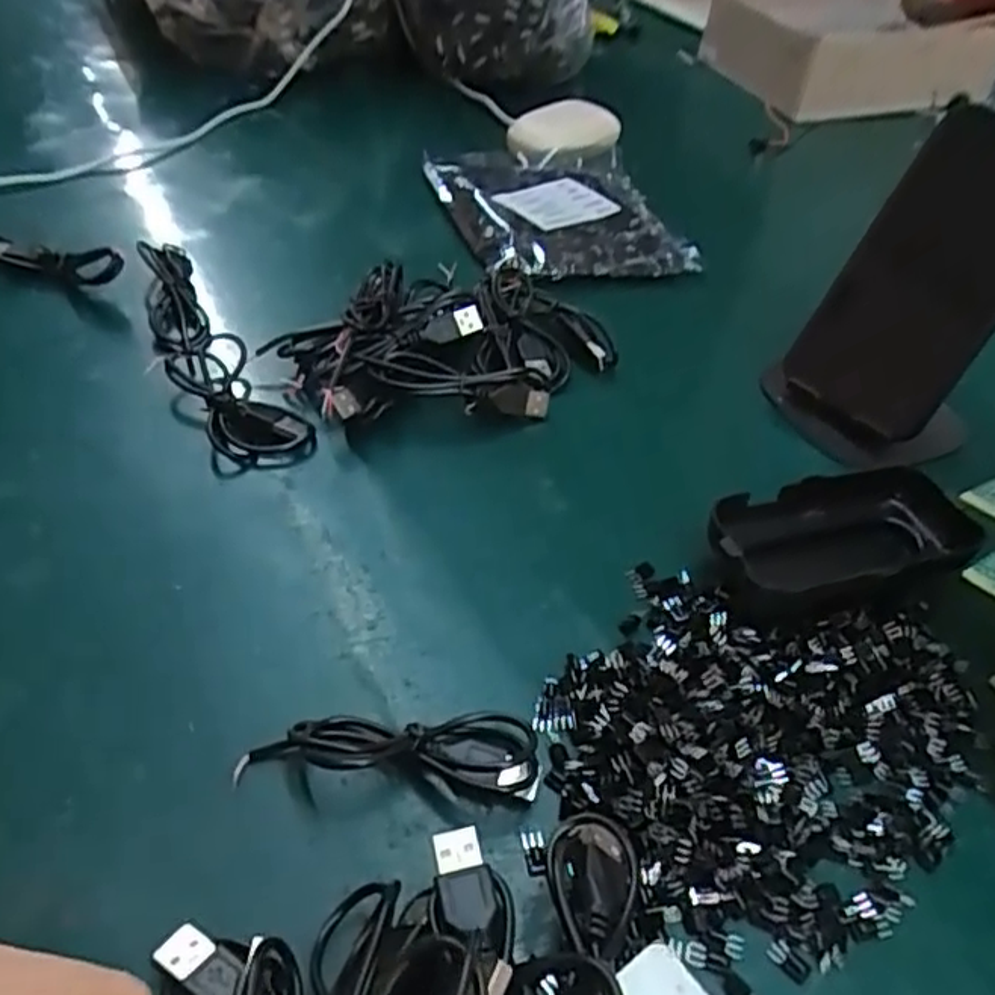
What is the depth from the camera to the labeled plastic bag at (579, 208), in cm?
55.8
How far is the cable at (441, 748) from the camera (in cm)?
27.2
